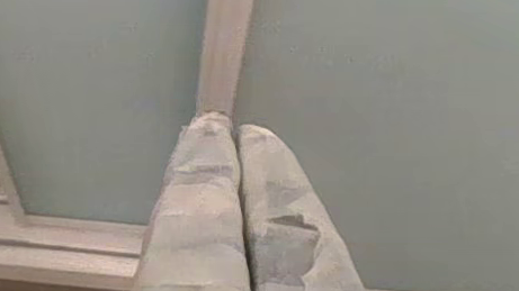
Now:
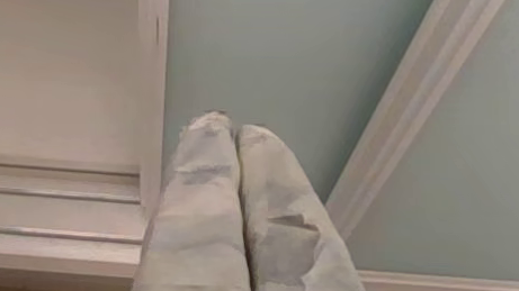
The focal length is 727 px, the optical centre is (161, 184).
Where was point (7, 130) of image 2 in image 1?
out of view
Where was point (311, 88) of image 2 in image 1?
[132, 86]
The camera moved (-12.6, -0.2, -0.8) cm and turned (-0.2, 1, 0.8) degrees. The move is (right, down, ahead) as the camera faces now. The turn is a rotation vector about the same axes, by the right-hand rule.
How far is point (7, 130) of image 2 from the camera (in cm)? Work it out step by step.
In image 1: out of view, so can't triangulate
Depth by eye ~ 69.7 cm
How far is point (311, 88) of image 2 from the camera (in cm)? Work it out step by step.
In image 1: (132, 86)
Lens distortion: small
Without the rotation = (132, 86) rotated by (0.2, -1, -0.8) degrees = (118, 84)
Disparity in x = 118 - 311 = -193 px
Pixels from centre = 118 - 161 = -43 px
Depth = (focal length * move right - pixels from centre * move ahead) / disparity = (727 * (-12.6) - (-43) * (-0.8)) / (-193) = (-9160.2 - 34.4) / (-193) = -9194.6 / (-193) = 47.6 cm
